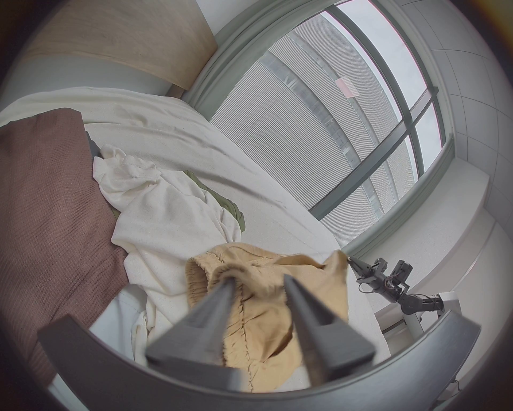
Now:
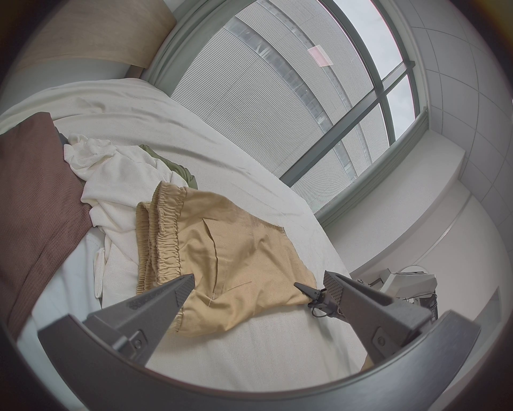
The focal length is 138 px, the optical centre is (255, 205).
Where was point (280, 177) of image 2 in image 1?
[310, 210]
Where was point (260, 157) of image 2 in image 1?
[290, 189]
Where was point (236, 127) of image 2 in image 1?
[269, 158]
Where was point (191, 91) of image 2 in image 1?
[228, 119]
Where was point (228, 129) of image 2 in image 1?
[261, 159]
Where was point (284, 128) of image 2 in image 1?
[316, 161]
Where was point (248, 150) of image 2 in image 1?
[279, 181]
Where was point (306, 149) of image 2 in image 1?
[336, 183]
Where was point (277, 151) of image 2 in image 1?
[307, 184]
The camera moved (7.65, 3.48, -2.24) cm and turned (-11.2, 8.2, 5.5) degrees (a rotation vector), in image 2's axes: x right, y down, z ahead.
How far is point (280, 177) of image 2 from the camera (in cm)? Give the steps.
Same point in image 1: (310, 210)
Lens distortion: small
Without the rotation = (310, 210) rotated by (11.2, -8.2, -5.5) degrees = (288, 179)
Disparity in x = 288 - 280 = 8 px, too small to triangulate
Depth ≈ 151.5 cm
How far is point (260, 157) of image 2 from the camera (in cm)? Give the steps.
Same point in image 1: (290, 189)
Lens distortion: small
Without the rotation = (290, 189) rotated by (11.2, -8.2, -5.5) degrees = (268, 159)
Disparity in x = 268 - 260 = 8 px, too small to triangulate
Depth ≈ 129.3 cm
